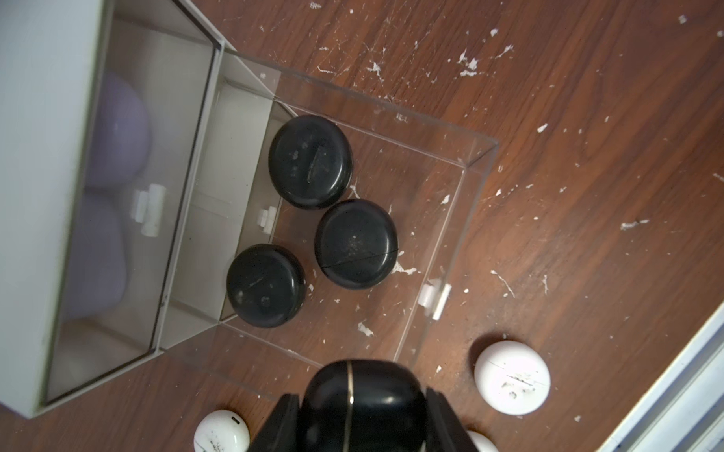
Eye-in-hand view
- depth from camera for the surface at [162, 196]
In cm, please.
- 12.0 cm
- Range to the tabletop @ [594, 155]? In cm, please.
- 19.4 cm
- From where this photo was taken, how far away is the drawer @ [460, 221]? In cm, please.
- 20.6 cm
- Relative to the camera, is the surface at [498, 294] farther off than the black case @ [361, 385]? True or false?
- true
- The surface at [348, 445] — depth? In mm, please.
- 78 mm
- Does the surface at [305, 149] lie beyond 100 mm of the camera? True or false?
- true
